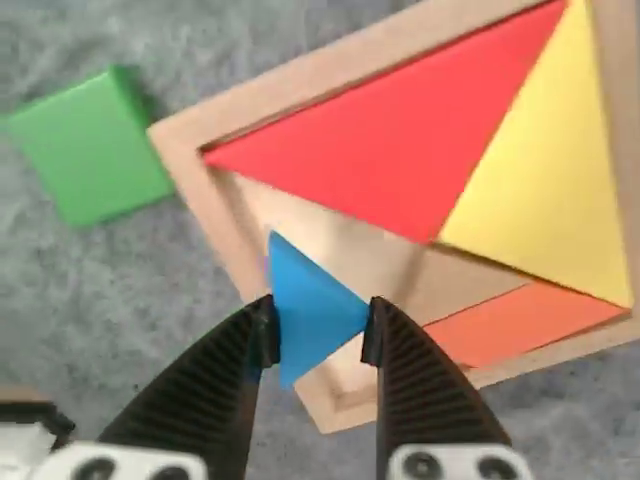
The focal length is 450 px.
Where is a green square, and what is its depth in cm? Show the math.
Location: (91, 145)
Opposite edges: (66, 89), (122, 214)
Apparent size = √((122 − 66)² + (214 − 89)²) = 137 px
Actual size ≈ 3.5 cm
Depth = focal length × actual size ÷ apparent size = 450 × 3.5 ÷ 137 = 11.5 cm
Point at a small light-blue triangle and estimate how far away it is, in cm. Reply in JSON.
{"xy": [301, 285], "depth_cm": 12.7}
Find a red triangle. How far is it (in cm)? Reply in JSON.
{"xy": [400, 131], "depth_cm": 11.8}
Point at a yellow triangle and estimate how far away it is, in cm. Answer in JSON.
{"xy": [545, 191], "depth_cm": 12.4}
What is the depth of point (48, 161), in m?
0.122
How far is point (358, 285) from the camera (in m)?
0.146
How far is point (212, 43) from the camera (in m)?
0.118
